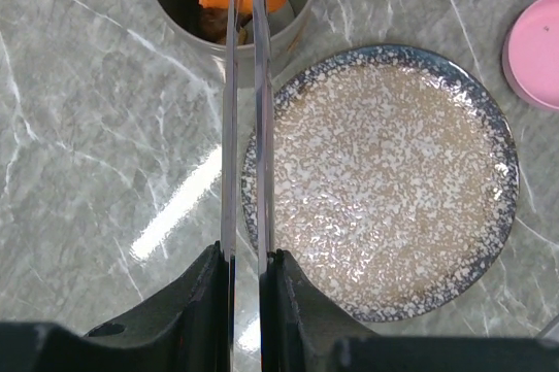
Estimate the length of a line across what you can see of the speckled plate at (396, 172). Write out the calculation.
Actual size ≈ 26.9 cm
Edge pixels: (393, 45), (400, 318)
Size in pixels = √((400 - 393)² + (318 - 45)²) = 273 px
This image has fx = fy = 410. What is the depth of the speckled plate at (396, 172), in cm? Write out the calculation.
Depth = focal length · actual size / size in pixels = 410 · 26.9 / 273 = 40.4 cm
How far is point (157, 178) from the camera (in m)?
0.408
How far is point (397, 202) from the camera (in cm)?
40.8
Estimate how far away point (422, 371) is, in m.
0.032
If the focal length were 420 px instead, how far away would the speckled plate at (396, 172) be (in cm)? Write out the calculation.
Depth = focal length · actual size / size in pixels = 420 · 26.9 / 273 = 41.4 cm
